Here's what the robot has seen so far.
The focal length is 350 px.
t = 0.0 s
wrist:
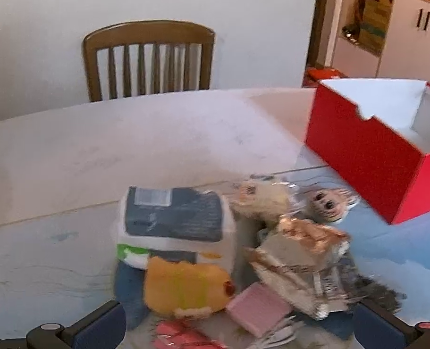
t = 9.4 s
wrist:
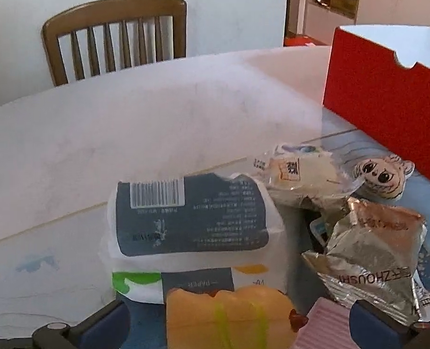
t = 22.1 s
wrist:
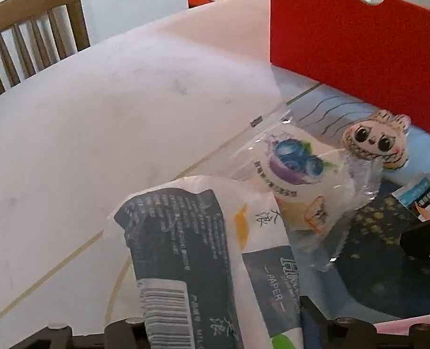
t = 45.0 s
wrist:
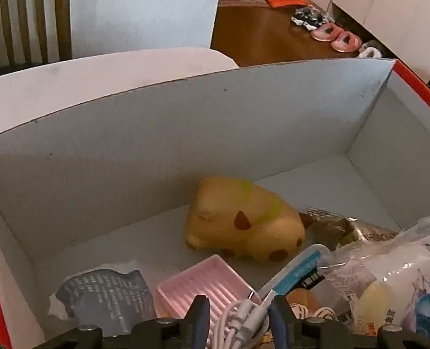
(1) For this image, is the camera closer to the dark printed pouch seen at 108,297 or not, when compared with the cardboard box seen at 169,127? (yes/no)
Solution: yes
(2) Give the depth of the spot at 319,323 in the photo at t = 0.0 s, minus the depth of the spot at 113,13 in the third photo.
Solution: -798mm
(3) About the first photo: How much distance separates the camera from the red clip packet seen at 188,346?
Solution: about 248mm
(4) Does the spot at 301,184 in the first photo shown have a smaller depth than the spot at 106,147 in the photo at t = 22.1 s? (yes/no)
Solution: no
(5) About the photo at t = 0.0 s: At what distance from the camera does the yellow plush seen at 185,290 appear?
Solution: about 272mm
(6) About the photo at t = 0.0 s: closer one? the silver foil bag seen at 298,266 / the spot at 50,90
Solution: the silver foil bag seen at 298,266
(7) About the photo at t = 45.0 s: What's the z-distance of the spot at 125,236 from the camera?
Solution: about 227mm
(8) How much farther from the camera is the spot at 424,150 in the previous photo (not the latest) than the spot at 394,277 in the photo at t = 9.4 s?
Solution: 83mm
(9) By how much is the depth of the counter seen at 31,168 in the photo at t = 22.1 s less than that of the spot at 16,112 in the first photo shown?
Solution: 908mm
